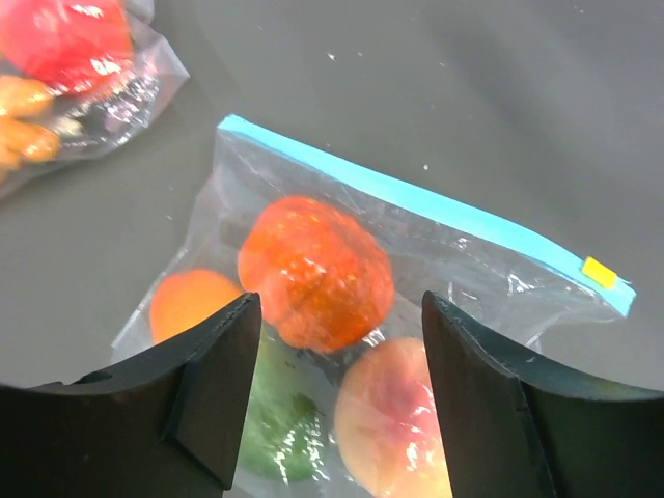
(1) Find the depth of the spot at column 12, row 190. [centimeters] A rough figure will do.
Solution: About 27 cm from the camera.
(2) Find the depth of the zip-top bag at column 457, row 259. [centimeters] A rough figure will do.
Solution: About 25 cm from the camera.
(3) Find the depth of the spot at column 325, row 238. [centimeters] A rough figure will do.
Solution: About 18 cm from the camera.
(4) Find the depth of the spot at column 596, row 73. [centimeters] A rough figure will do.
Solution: About 28 cm from the camera.
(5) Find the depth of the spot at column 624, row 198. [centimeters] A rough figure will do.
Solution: About 26 cm from the camera.
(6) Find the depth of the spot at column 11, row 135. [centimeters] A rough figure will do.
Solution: About 23 cm from the camera.
